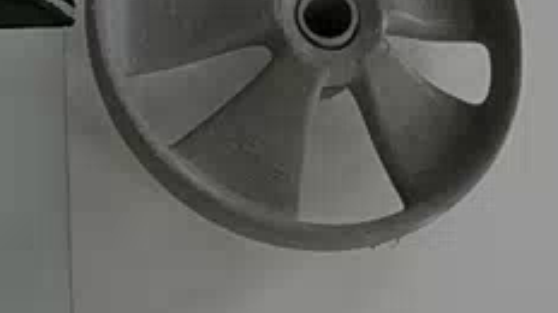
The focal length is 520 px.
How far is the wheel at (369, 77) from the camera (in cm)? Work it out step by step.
Real size ≈ 27.6 cm
Opposite edges: (97, 77), (520, 77)
Apparent size = 520 - 97 = 423 px
Depth = focal length · real size / apparent size = 520 · 27.6 / 423 = 33.9 cm
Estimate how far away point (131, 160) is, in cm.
40.9
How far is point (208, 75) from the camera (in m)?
0.425
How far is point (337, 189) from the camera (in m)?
0.424
